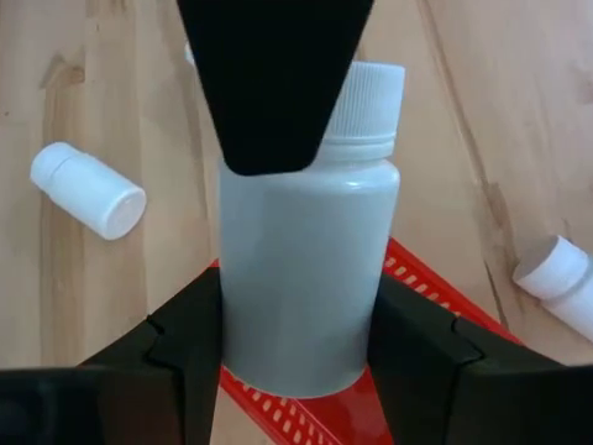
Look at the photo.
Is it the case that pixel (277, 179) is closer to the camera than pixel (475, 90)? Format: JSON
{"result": true}
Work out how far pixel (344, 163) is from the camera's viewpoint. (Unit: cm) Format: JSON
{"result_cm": 7.3}
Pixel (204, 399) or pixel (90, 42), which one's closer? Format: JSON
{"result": "pixel (204, 399)"}
